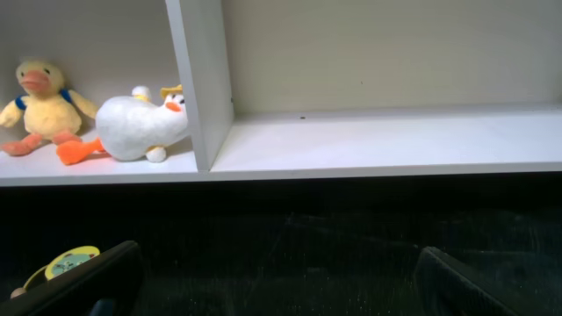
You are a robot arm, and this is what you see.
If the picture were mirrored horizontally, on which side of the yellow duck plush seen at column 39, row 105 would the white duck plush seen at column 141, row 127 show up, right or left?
left
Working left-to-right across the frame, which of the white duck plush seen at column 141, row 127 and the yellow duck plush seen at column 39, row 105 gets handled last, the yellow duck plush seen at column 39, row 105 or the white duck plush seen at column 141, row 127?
the white duck plush
